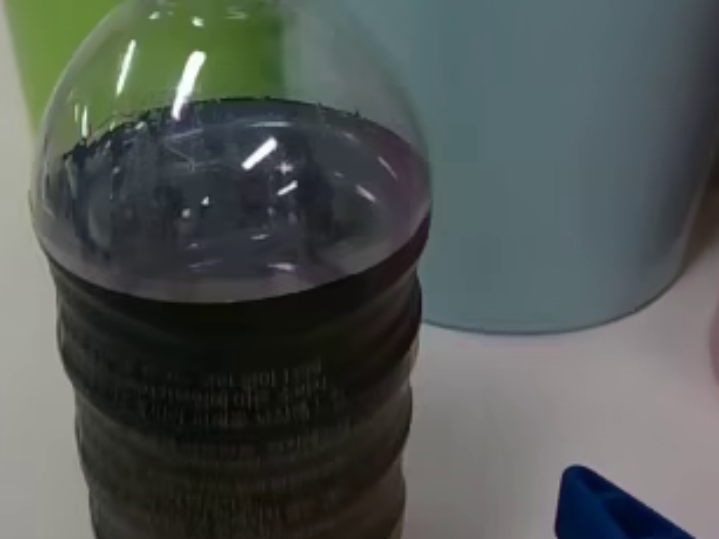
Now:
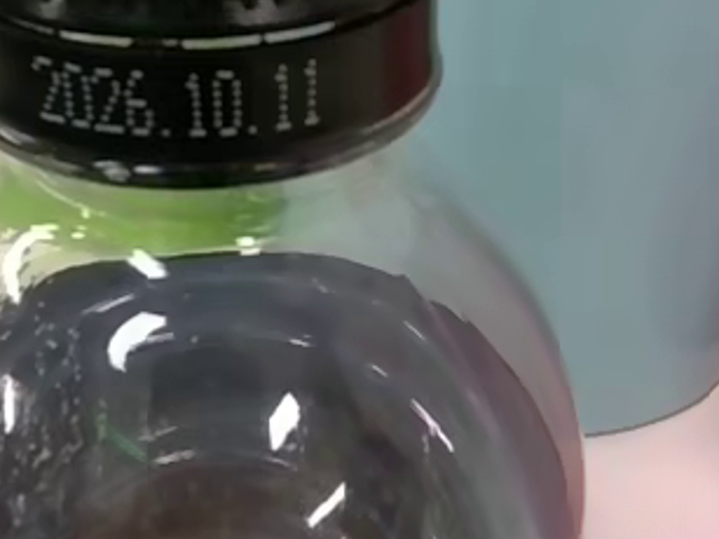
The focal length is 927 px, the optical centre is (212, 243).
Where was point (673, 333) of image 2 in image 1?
[595, 246]
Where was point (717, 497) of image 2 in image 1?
[635, 376]
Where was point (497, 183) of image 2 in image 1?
[446, 122]
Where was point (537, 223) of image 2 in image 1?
[477, 152]
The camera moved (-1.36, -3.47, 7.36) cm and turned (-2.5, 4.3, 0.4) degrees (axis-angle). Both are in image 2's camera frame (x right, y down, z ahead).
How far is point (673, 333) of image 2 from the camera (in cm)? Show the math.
In image 1: (595, 246)
Lens distortion: small
Without the rotation = (595, 246) rotated by (2.5, -4.3, -0.4) degrees = (516, 204)
Shift in x = 516 - 673 = -157 px
Pixels from centre = 516 - 212 = 304 px
Depth = (focal length * move right - pixels from centre * move ahead) / shift = (927 * (-1.36) - 304 * 7.36) / (-157) = (-1260.72 - 2237.44) / (-157) = -3498.16 / (-157) = 22.3 cm
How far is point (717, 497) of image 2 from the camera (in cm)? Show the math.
In image 1: (635, 376)
Lens distortion: too large to triangulate
Estimated depth: about 22.5 cm
